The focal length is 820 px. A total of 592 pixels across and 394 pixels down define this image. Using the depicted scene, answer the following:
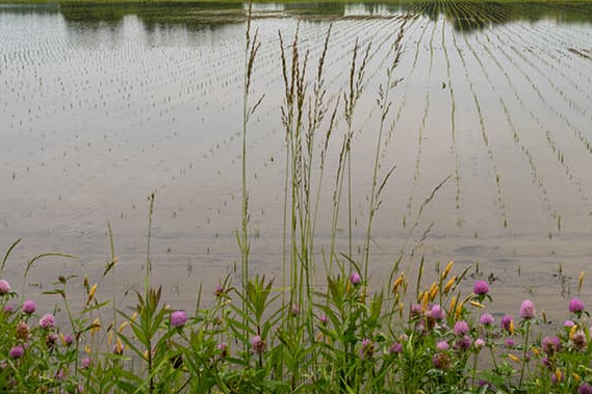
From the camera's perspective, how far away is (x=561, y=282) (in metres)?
5.96

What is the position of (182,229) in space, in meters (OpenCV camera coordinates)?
(-1.03, 0.29, 7.56)

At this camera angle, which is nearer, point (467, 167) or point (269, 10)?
point (467, 167)

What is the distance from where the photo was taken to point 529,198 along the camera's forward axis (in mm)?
8371

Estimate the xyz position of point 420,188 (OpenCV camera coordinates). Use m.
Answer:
(1.33, -0.09, 8.76)

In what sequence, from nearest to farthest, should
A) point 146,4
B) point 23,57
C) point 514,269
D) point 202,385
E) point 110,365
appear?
1. point 202,385
2. point 110,365
3. point 514,269
4. point 23,57
5. point 146,4

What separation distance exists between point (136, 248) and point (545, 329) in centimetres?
350

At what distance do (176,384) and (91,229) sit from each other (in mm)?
4587

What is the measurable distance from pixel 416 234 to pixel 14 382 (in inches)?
186

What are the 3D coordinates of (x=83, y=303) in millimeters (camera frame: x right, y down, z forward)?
(-1485, 743, 5852)

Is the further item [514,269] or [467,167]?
[467,167]

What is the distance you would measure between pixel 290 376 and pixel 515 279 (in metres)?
3.24

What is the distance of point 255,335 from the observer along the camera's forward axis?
3170mm

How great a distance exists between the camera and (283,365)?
3400 mm

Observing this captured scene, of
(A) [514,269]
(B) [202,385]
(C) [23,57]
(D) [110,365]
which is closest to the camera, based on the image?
(B) [202,385]

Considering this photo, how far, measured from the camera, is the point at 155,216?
8.01m

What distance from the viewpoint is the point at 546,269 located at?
6.25 meters

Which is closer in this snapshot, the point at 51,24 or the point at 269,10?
the point at 51,24

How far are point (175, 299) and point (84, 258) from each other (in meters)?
1.33

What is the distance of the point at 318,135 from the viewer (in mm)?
11581

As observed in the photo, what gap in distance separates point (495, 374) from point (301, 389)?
0.68 m

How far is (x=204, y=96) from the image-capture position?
637 inches

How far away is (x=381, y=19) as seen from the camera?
39.7 metres
